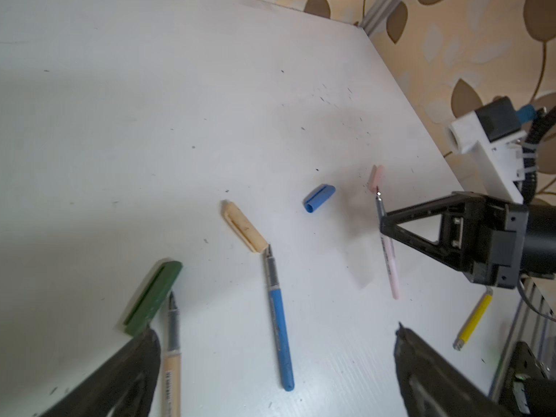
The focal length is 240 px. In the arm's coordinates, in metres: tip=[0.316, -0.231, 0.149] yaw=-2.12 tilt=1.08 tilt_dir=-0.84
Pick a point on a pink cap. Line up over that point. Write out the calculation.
Pink cap: pixel (376, 178)
Where the gripper would land: (196, 353)
Gap right in the image ≈ 0.253 m
Gap up in the image ≈ 0.237 m
Image right, in the arm's axes = (cos(yaw), sin(yaw)) = (cos(-2.12), sin(-2.12)) = (-0.522, -0.853)
Image up, in the arm's axes = (-sin(yaw), cos(yaw)) = (0.853, -0.522)
Move = gap right × image right + gap up × image up = 0.253 × (-0.522, -0.853) + 0.237 × (0.853, -0.522) = (0.070, -0.340) m
Goal = tip + move = (0.316, -0.231) + (0.070, -0.340) = (0.386, -0.571) m
Length of the move = √(0.070² + (-0.340)²) = 0.347 m
Lined up already (within 0.02 m)? 0.347 ≥ 0.02, so no
